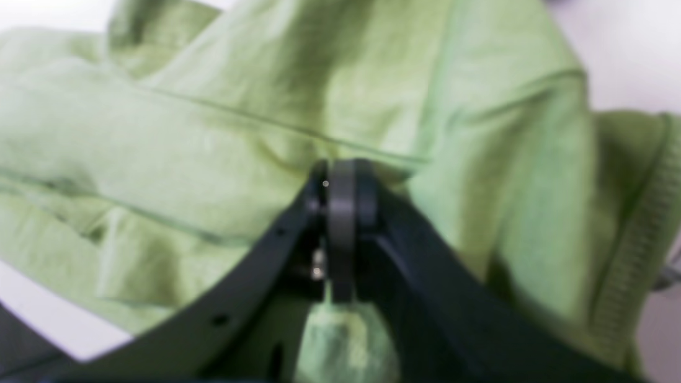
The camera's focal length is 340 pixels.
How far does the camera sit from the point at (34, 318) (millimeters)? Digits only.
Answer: 181
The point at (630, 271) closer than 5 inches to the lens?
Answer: yes
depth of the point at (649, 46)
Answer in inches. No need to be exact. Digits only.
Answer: 4
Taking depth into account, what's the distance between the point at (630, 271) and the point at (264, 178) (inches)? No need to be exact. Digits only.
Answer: 5
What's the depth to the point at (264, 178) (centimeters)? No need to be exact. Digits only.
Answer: 13
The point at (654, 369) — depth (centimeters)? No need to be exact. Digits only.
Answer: 10
